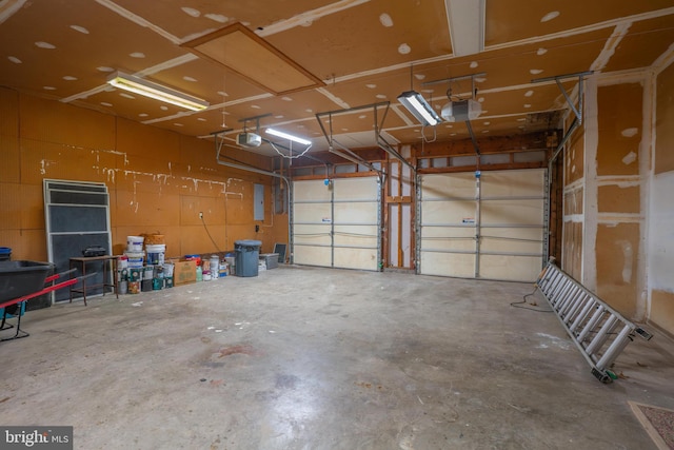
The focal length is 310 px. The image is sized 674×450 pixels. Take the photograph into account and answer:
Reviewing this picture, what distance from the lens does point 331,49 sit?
343cm

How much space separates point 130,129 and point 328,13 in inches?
201

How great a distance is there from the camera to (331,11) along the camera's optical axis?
2.80 meters

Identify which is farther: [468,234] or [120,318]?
[468,234]

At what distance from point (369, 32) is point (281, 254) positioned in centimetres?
751

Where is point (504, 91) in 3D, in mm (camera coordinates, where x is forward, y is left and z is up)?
(4609, -2481, 1976)

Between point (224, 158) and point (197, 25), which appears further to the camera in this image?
point (224, 158)

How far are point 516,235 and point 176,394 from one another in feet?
23.5

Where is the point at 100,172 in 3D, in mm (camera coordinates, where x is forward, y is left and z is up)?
(5676, 4300, 958)

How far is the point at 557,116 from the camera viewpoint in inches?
230

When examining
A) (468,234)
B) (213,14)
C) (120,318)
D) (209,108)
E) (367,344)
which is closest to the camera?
(213,14)

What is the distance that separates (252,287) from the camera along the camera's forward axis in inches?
250

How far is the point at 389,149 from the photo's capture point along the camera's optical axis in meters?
6.02

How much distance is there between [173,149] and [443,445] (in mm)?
7224

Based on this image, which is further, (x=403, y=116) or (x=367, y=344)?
(x=403, y=116)

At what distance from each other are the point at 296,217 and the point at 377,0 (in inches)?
287

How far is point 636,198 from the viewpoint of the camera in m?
4.07

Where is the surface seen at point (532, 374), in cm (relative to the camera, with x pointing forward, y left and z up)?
(281, -176, -135)

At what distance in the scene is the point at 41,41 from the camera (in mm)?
3305

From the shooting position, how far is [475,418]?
7.16 feet

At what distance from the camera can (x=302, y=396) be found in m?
2.44

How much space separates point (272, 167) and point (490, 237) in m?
6.51

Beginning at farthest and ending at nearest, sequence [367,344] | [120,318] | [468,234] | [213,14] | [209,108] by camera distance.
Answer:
[468,234] > [209,108] > [120,318] > [367,344] > [213,14]
